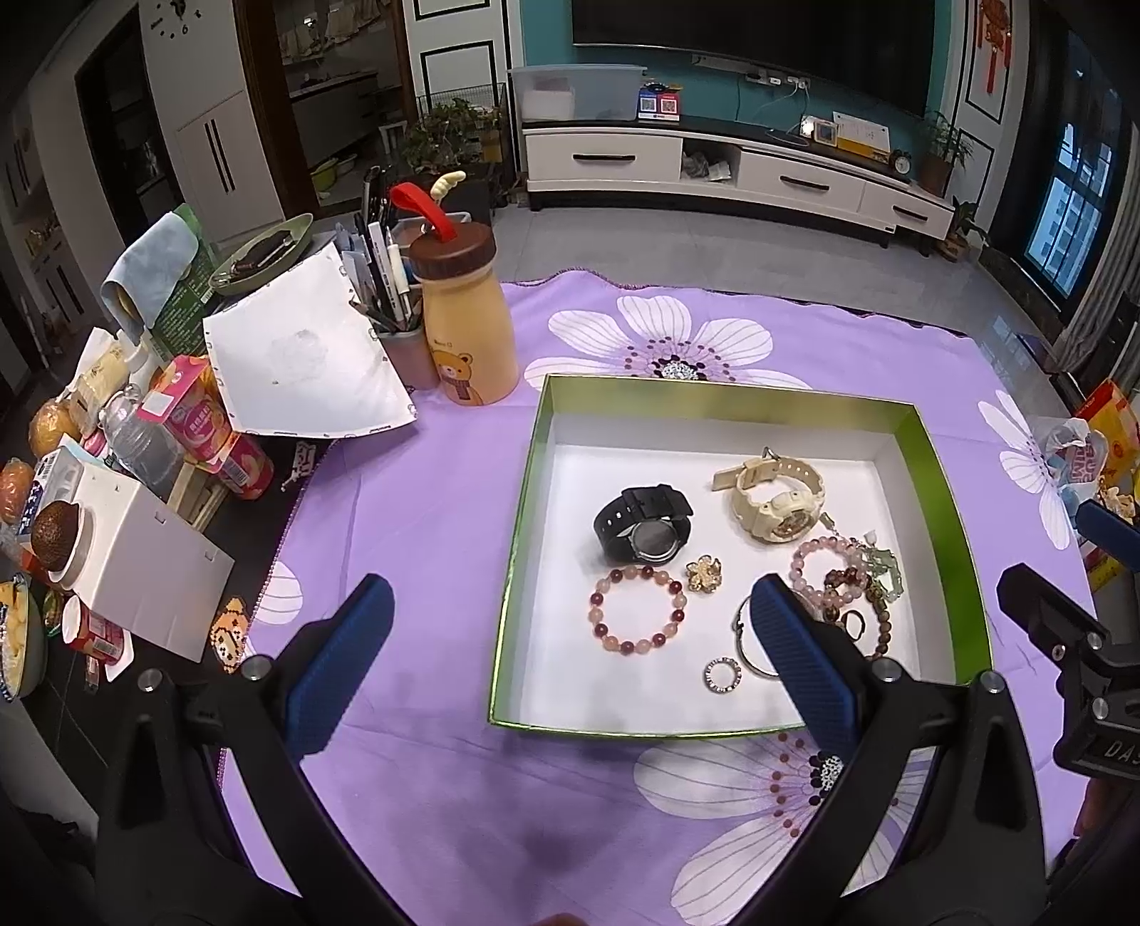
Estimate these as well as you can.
The tan bear bottle: how wide?
1. 3.7 centimeters 2. 6.4 centimeters 3. 2.1 centimeters
Answer: 2
Which is closer to the camera if you compare the tan bear bottle and the cream watch?
1. the cream watch 2. the tan bear bottle
Answer: 1
